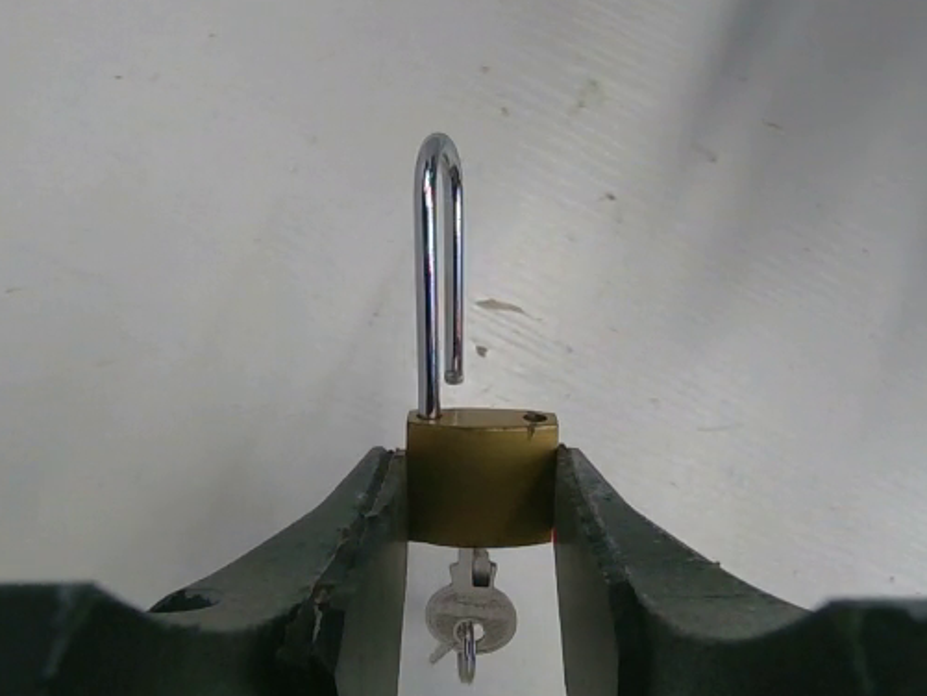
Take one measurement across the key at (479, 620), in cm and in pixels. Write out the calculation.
True size ≈ 1.9 cm
Endpoints: (435, 593), (509, 638)
Size in the image = sqrt((509 - 435)^2 + (638 - 593)^2) = 87 px
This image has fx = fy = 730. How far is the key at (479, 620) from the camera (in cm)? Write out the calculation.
Depth = focal length * true size / size in the image = 730 * 1.9 / 87 = 15.9 cm
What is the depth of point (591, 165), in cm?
25.6
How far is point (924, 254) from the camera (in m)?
0.271
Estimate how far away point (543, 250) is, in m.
0.248
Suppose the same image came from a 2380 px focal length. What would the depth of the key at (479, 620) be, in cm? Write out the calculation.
Depth = focal length * true size / size in the image = 2380 * 1.9 / 87 = 52.0 cm
